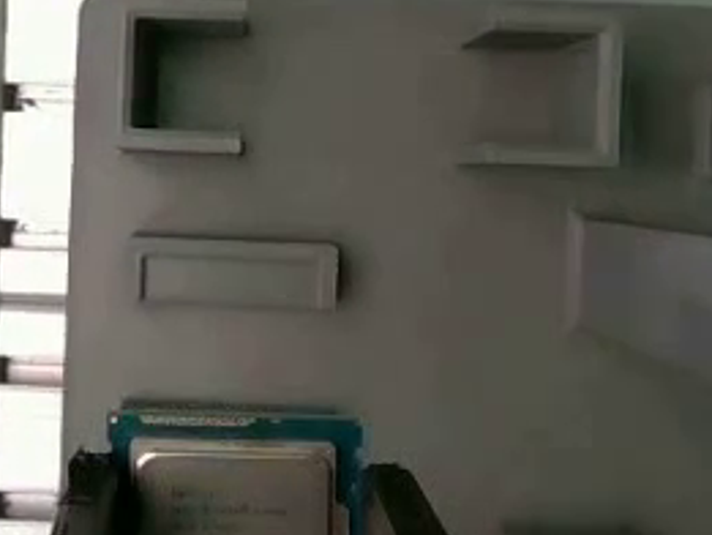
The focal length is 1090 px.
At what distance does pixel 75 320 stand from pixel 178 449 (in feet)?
0.51

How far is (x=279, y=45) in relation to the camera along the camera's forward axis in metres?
0.30

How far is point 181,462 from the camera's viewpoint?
157 mm

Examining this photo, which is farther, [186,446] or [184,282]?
[184,282]

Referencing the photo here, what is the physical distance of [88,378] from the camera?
30.4 cm

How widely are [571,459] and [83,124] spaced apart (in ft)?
0.55

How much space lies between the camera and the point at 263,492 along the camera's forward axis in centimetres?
15.8

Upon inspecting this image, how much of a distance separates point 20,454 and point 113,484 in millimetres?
176

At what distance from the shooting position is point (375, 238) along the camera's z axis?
31.1 cm

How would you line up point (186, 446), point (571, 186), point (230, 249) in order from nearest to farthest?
point (186, 446), point (230, 249), point (571, 186)

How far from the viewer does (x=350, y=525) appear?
0.16 metres

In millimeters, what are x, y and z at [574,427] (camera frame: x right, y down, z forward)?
(60, 45, 324)

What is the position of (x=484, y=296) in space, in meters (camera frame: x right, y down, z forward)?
(0.035, 0.008, 0.316)

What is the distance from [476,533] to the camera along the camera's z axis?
0.32 meters

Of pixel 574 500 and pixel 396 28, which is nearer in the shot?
pixel 396 28

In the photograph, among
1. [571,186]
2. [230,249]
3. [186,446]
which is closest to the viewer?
[186,446]

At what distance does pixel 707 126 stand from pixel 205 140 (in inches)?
5.63

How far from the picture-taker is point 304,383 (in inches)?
12.28

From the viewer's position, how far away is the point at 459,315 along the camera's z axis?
12.44 inches

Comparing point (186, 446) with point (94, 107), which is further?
point (94, 107)

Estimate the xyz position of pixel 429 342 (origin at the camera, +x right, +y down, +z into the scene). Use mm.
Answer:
(20, 21, 316)

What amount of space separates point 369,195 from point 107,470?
169 millimetres

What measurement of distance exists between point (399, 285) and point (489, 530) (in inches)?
2.94
